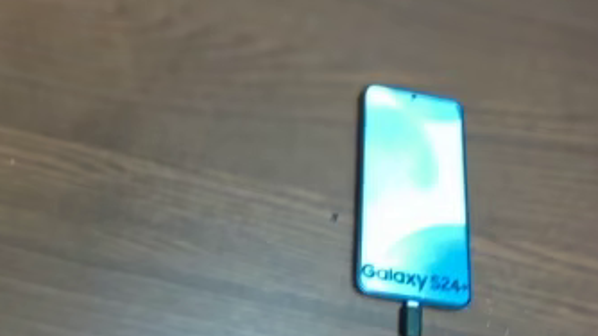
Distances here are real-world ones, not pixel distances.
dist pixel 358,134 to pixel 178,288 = 6.8 inches
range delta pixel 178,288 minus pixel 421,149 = -3.4 inches
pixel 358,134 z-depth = 16.7 inches
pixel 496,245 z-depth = 16.2 inches
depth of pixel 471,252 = 15.9 inches
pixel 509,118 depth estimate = 18.5 inches
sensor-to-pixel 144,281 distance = 13.0 inches
